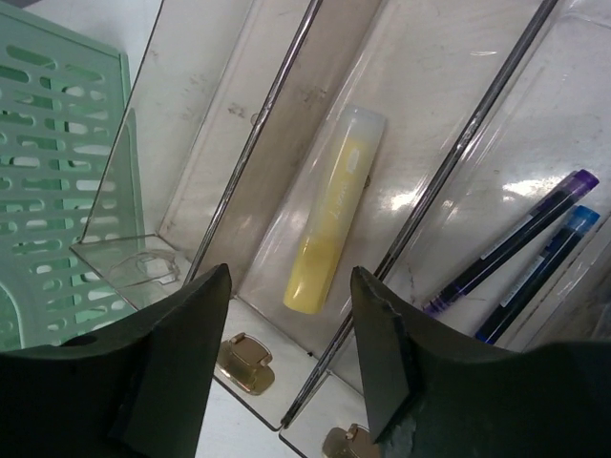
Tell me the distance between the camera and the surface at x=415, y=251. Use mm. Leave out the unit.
203
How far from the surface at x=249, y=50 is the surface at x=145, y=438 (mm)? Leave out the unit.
220
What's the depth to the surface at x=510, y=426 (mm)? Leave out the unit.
44
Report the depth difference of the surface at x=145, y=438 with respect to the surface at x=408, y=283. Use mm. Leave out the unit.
-130
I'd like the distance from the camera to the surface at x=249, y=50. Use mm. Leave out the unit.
230
